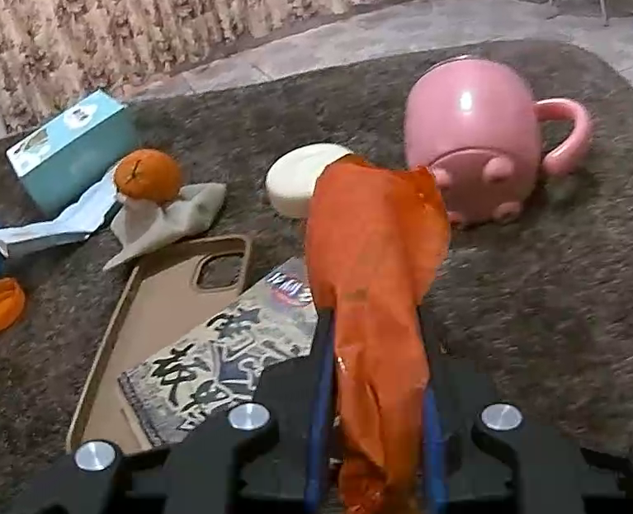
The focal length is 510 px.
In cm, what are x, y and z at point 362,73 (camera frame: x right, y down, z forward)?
(3.9, -16.1, 42.4)

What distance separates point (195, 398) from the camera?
195mm

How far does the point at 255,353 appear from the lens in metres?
0.21

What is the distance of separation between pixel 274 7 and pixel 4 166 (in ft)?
7.32

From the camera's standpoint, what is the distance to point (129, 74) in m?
2.24

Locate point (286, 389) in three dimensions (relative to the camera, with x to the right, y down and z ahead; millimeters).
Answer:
(-6, 25, 93)

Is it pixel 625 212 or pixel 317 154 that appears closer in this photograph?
pixel 625 212

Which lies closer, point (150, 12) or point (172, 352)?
point (172, 352)

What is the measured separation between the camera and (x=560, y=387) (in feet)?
0.58

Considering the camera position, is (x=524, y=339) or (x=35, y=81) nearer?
(x=524, y=339)

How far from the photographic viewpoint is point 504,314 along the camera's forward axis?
21.2cm

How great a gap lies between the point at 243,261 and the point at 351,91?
0.20 metres

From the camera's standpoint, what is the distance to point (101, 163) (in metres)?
0.40

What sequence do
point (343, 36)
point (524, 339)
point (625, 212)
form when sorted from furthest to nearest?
point (343, 36)
point (625, 212)
point (524, 339)

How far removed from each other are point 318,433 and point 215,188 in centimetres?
26.8

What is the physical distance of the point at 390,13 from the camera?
2.48 metres

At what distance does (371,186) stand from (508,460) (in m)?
0.10

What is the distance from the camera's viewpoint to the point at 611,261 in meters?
0.21

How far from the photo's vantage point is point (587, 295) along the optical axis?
0.670 ft

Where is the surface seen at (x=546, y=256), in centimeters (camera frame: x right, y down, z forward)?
(11.0, 0.2, 22.8)

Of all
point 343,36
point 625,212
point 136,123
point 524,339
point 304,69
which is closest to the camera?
point 524,339

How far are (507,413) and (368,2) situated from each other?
9.268 ft

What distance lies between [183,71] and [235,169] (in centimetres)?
223.3
